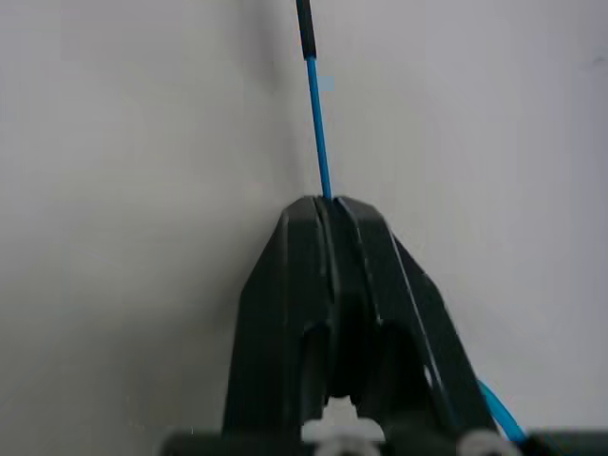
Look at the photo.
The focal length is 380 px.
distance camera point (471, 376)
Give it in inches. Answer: 2.3 inches or so.
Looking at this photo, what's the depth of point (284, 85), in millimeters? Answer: Somewhere near 103 millimeters.
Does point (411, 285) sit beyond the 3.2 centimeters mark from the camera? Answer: Yes
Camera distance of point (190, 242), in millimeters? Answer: It's about 89 millimeters away.
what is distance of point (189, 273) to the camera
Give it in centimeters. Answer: Its depth is about 8.7 centimeters.
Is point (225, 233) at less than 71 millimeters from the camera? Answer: No
